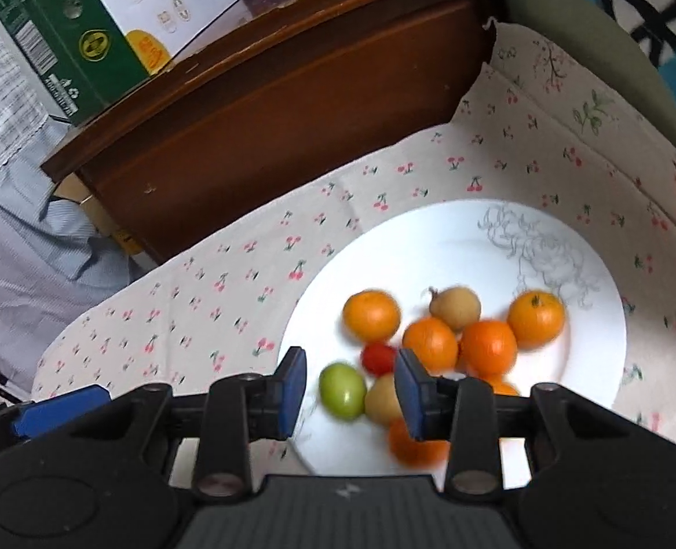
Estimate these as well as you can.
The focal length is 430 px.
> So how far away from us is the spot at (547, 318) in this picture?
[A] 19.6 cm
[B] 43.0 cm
A
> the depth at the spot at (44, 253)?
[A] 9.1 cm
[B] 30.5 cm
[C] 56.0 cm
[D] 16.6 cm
C
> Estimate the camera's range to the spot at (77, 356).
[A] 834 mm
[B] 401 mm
B
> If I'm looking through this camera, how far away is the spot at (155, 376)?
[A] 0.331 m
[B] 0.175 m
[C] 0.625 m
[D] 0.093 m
A
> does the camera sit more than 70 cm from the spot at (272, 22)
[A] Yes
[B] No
B
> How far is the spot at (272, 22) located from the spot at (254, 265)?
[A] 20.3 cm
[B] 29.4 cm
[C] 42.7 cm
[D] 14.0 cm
A
